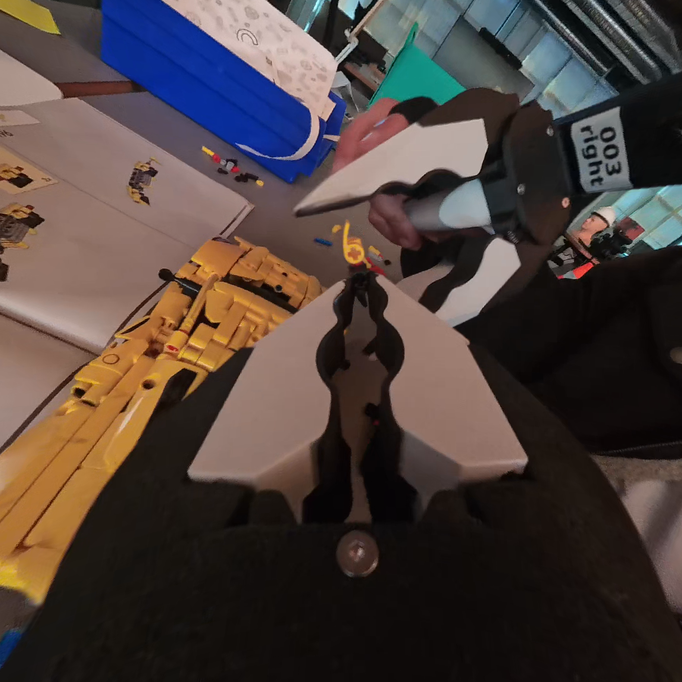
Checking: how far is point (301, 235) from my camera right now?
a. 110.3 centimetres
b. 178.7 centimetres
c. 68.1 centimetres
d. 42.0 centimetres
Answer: d
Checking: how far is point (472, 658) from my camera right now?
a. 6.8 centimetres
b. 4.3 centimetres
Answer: b
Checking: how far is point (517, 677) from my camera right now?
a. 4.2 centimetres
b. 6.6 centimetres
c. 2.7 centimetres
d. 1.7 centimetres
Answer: a
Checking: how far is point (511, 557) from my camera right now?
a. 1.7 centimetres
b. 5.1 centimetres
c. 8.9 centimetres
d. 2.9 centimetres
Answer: b
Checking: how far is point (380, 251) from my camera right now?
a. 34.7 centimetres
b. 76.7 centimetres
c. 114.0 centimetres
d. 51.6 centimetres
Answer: d
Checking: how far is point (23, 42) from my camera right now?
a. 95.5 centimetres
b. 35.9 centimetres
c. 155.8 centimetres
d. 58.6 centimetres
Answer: b
